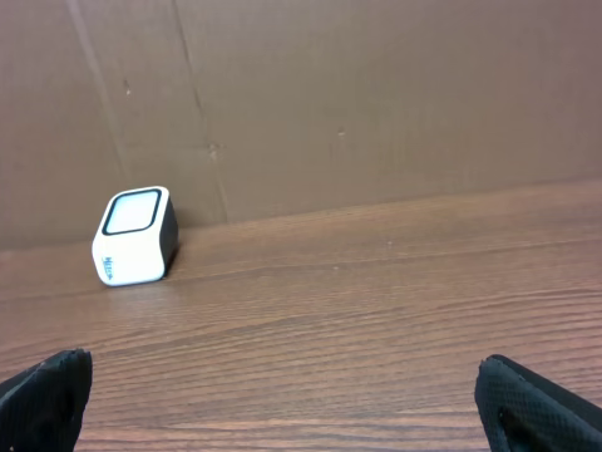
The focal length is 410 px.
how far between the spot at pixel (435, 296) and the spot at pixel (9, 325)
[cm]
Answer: ~49.0 cm
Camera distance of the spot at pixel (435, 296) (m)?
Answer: ~0.410 m
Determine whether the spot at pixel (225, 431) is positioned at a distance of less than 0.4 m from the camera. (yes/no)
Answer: Yes
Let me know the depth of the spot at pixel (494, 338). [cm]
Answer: ~34.8 cm
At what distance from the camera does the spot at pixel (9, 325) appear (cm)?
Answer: ~47.0 cm
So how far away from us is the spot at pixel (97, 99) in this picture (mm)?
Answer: ~581 mm
